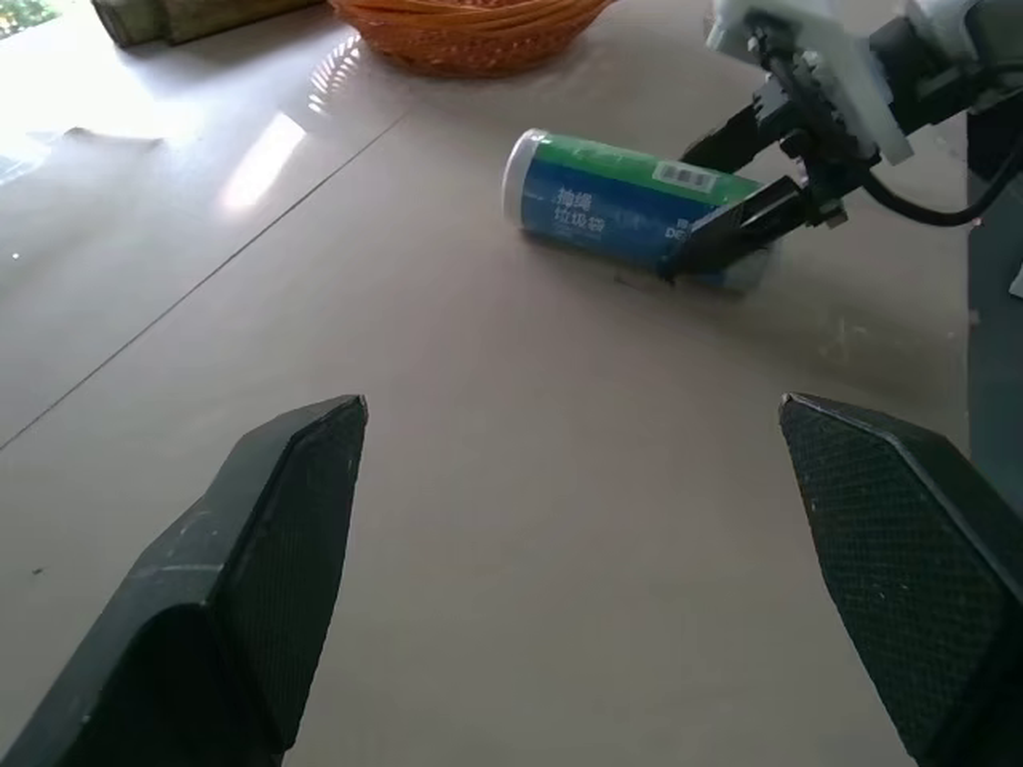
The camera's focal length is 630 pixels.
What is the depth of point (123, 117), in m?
0.468
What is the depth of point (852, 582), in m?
0.082
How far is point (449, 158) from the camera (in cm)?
42.8
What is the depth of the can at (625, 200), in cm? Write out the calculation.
True size ≈ 5.5 cm
Opposite edges: (612, 255), (638, 152)
Size in pixels = sqrt((638 - 612)^2 + (255 - 152)^2) = 106 px
Depth = focal length * true size / size in pixels = 630 * 5.5 / 106 = 32.7 cm
